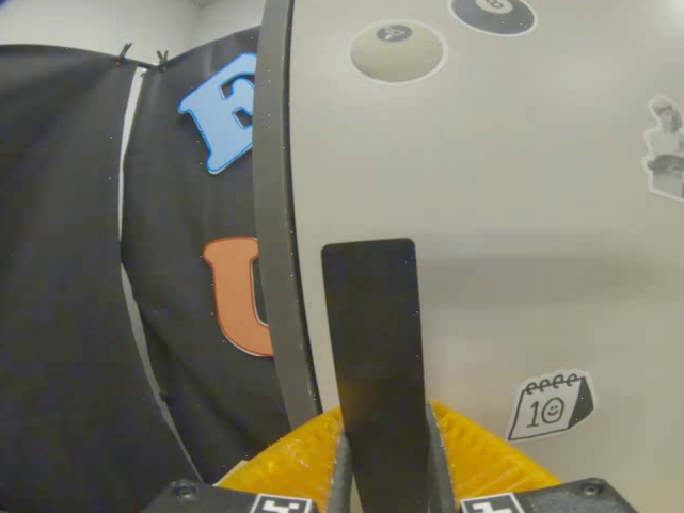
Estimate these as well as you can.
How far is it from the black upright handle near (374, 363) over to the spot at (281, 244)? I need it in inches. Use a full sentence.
The actual distance between the black upright handle near (374, 363) and the spot at (281, 244) is close to 3.2 in.
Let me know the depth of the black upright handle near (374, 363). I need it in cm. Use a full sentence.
The distance from the camera to the black upright handle near (374, 363) is 12.1 cm.
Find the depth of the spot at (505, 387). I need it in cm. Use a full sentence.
The z-distance from the camera to the spot at (505, 387) is 13.9 cm.
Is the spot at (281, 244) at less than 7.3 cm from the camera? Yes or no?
no
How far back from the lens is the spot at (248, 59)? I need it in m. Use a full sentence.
The spot at (248, 59) lies at roughly 0.806 m from the camera.
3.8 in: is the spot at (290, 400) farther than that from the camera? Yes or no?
yes
